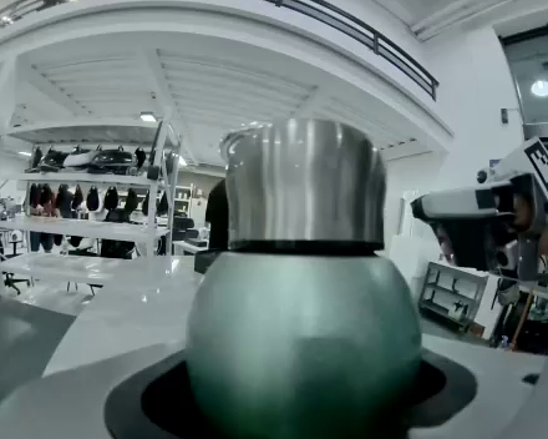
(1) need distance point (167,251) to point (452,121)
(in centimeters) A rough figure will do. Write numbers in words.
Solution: Four hundred eighteen centimetres
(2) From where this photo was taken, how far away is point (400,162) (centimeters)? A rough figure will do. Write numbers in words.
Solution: Two hundred ninety-seven centimetres
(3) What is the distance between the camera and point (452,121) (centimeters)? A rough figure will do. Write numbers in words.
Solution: One hundred ninety-seven centimetres
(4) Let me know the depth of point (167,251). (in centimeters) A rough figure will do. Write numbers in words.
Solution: One hundred eighty-five centimetres
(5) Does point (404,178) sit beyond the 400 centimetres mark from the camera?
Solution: No
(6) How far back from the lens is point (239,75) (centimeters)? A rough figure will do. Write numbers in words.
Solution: Two hundred four centimetres
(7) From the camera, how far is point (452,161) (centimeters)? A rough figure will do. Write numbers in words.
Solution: One hundred ninety-nine centimetres
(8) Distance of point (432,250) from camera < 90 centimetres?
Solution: No
